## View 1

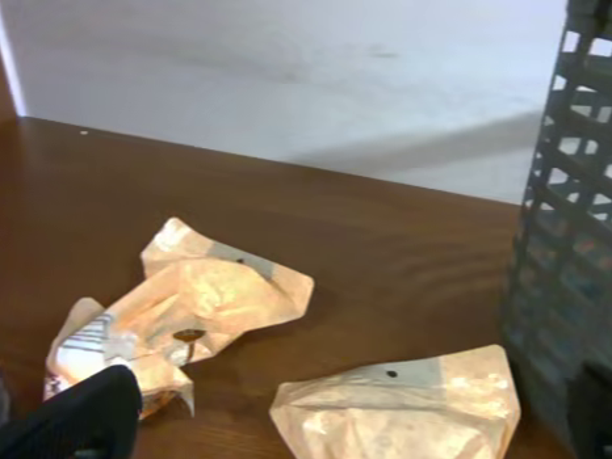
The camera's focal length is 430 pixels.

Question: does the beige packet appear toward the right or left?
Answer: right

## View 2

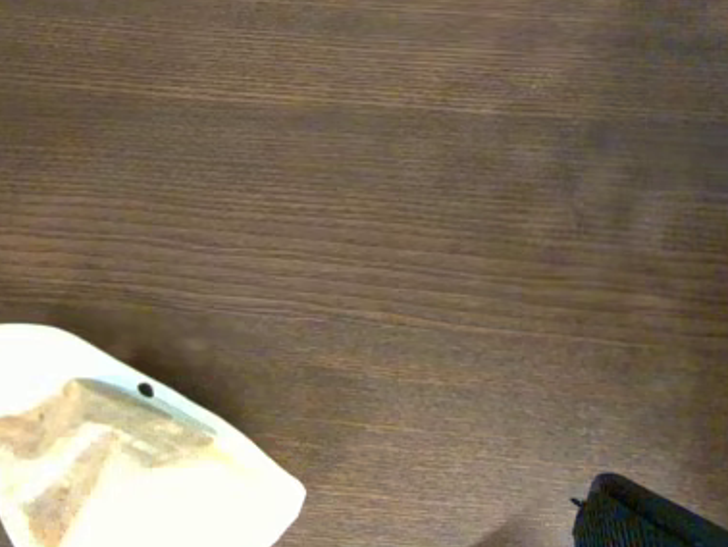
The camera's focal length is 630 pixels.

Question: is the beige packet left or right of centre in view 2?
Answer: left

